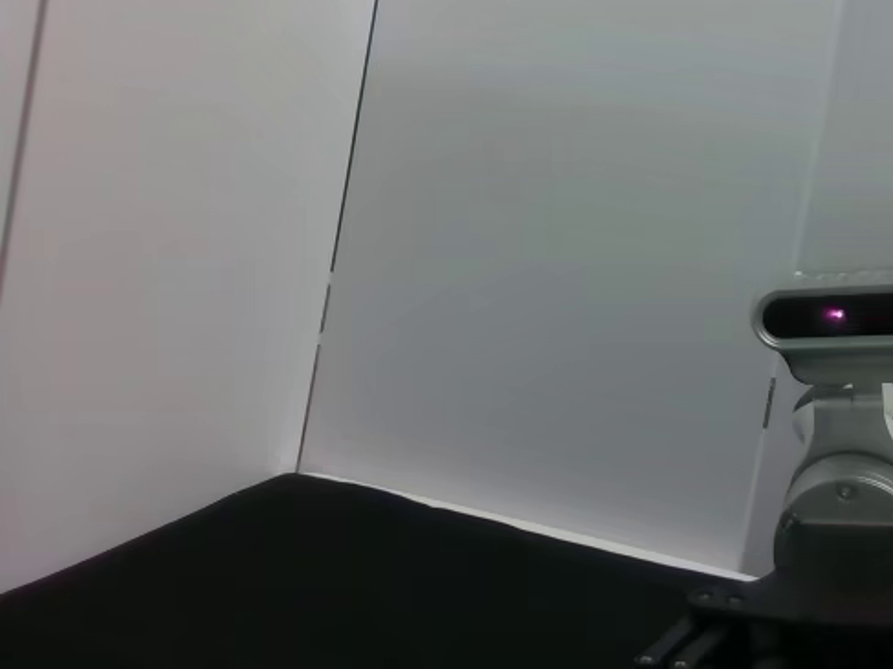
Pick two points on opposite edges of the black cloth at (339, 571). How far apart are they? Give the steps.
Physical span: about 42.0 cm
Endpoints: (65, 571), (681, 571)
Apparent span = 681 - 65 = 616 px
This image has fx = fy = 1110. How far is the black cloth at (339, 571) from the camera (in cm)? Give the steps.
Depth = focal length * physical span / apparent span = 1110 * 42.0 / 616 = 75.7 cm
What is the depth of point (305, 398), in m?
0.934
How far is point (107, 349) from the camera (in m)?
0.680
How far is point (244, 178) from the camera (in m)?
0.792
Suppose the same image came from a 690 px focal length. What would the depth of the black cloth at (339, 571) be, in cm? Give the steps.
Depth = focal length * physical span / apparent span = 690 * 42.0 / 616 = 47.0 cm
